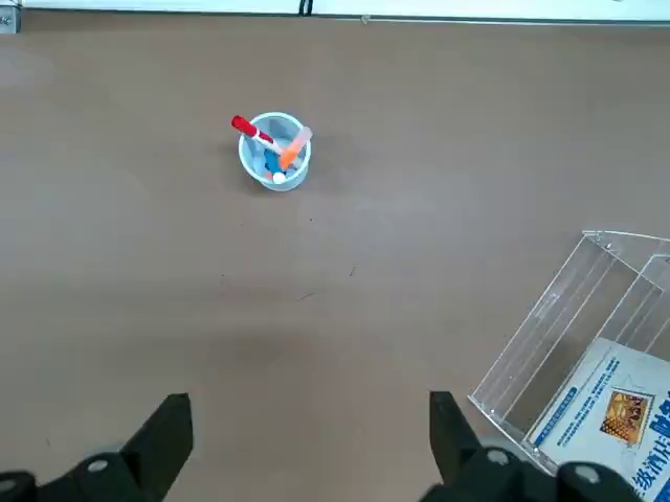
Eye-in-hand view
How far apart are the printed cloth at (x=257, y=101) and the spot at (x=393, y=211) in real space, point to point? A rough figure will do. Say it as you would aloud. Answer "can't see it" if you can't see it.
can't see it
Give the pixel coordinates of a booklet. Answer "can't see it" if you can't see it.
(x=604, y=407)
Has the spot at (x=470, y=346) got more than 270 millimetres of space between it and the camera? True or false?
true
